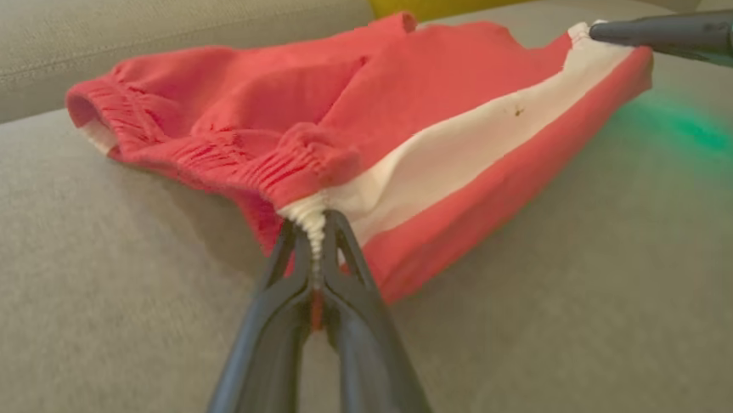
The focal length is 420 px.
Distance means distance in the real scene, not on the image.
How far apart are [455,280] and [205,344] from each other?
0.331 ft

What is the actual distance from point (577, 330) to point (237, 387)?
151mm

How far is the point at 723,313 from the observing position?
192 millimetres

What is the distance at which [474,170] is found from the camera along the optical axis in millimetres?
163

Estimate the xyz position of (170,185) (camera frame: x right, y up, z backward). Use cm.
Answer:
(-9.5, 1.0, -19.2)

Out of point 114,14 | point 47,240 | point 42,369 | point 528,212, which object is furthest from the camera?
point 114,14

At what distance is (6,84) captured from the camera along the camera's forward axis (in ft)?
1.04

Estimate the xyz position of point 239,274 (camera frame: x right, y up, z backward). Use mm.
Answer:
(-51, -28, -163)

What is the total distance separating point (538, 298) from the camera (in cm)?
17.9

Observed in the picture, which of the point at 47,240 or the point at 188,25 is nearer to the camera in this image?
the point at 47,240

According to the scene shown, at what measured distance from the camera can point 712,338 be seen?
0.595 feet

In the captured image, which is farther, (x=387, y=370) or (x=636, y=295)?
(x=636, y=295)

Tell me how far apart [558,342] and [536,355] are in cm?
1.2

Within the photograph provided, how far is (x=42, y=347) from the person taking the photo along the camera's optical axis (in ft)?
0.43

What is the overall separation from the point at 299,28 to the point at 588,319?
0.44m

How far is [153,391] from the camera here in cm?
12.9

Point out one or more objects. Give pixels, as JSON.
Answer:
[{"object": "garment", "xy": [414, 110]}]

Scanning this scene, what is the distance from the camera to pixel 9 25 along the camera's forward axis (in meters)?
0.33
